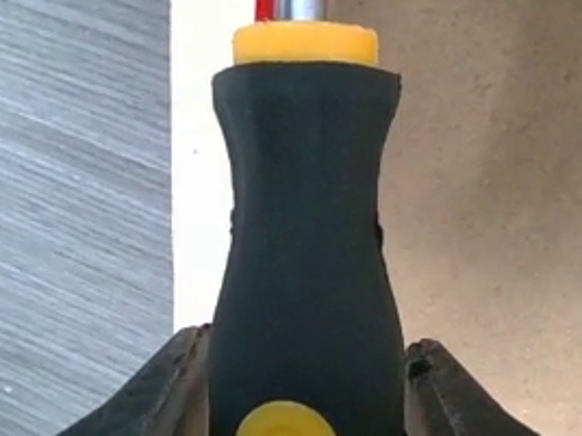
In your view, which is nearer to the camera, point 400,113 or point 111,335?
point 400,113

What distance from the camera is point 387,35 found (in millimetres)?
164

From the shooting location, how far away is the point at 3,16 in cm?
19.8

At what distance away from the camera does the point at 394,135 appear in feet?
0.566

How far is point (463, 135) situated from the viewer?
0.547 ft

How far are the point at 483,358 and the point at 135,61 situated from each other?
0.091 metres

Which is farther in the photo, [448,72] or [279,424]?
[448,72]

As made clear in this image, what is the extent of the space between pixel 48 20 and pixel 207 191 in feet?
0.154

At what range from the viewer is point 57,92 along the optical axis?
7.91 inches

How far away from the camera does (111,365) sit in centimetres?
23.2

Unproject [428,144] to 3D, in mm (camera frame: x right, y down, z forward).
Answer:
(25, -13, 170)

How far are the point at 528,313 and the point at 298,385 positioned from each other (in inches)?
3.23

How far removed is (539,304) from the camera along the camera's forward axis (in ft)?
0.574

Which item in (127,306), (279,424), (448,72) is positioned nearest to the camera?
(279,424)

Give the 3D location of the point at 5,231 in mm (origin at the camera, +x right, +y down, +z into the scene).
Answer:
(-68, 3, 226)

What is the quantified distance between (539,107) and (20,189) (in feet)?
0.396

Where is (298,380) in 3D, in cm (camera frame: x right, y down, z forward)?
(0.1, 1.9, 10.8)

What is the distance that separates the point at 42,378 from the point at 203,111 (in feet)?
0.319

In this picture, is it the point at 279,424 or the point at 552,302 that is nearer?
the point at 279,424

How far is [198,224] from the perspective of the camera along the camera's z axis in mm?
200

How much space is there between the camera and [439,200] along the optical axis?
174mm

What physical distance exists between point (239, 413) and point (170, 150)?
0.314ft

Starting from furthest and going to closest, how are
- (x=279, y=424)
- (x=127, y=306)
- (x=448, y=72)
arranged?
(x=127, y=306) > (x=448, y=72) > (x=279, y=424)
